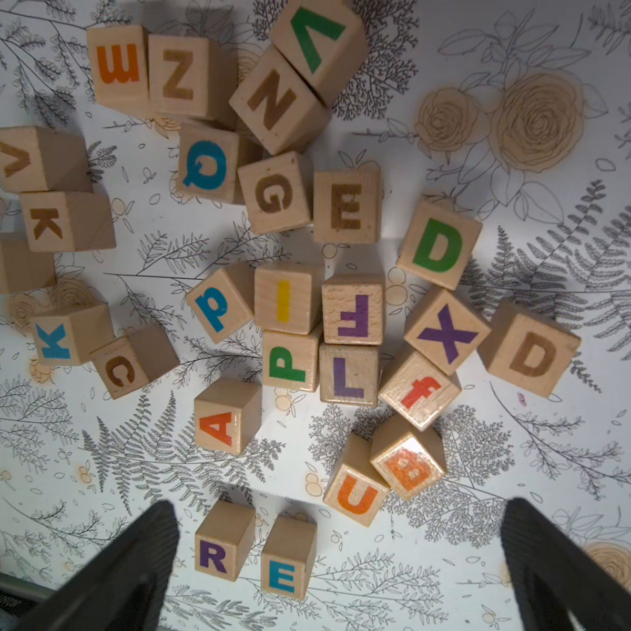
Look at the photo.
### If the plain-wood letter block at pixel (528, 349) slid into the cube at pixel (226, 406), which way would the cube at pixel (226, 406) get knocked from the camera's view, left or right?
Left

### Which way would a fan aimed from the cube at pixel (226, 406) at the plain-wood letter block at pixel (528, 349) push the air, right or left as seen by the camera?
Right

